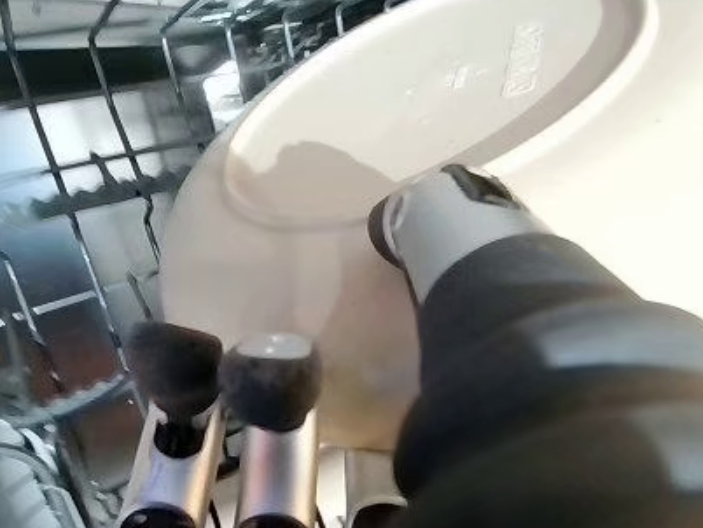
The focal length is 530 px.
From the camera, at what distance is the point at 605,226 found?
0.108 meters

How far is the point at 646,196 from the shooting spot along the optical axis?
4.31 inches

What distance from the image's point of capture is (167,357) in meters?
0.089

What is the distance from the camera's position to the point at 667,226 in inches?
4.27

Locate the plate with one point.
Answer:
[544, 121]
